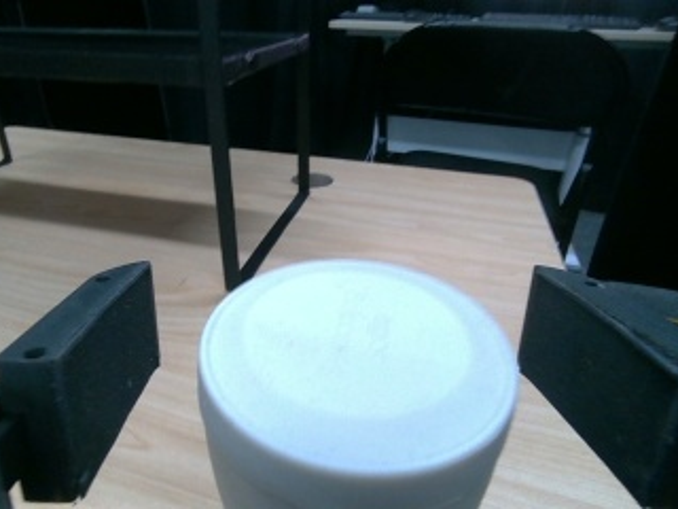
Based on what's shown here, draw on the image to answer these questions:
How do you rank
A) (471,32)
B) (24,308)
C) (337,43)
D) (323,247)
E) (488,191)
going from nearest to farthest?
(24,308)
(323,247)
(488,191)
(471,32)
(337,43)

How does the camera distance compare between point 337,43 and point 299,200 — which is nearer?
point 299,200

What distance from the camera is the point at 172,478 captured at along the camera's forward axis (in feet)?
0.587

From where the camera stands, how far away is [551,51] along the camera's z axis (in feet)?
2.485

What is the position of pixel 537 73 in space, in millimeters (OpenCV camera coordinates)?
(320, -295, 777)

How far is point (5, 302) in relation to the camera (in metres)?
0.265

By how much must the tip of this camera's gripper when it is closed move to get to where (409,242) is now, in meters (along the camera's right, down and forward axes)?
(0.056, -0.015, 0.251)

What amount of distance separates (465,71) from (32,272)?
71.5 cm

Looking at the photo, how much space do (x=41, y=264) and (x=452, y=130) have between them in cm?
94.5

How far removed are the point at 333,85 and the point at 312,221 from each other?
1.865 m

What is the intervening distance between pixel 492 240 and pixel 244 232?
19.6cm

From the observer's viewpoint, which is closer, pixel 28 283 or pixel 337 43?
pixel 28 283

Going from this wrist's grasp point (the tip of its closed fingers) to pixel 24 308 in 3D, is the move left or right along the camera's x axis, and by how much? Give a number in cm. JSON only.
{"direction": "left", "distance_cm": 18.9}

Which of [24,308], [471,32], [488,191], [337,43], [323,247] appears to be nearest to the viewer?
[24,308]

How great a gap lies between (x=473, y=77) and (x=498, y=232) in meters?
0.493

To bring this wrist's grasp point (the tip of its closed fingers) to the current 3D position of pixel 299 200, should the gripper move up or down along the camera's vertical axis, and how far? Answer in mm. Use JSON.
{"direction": "up", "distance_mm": 56}

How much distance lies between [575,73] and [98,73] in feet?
2.504

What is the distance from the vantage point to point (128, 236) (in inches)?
13.70

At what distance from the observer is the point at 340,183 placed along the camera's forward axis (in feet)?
1.534

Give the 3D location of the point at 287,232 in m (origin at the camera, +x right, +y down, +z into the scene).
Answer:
(-0.042, -0.018, 0.368)

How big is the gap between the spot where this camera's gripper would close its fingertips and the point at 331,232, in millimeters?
262

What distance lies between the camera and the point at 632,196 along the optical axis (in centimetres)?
74.0

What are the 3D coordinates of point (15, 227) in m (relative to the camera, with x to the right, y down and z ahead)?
(-0.261, -0.021, 0.349)

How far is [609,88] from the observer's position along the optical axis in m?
0.783

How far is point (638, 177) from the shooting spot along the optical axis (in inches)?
28.69

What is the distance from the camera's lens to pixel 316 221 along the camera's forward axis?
39.0cm

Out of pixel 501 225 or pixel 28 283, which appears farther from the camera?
pixel 501 225
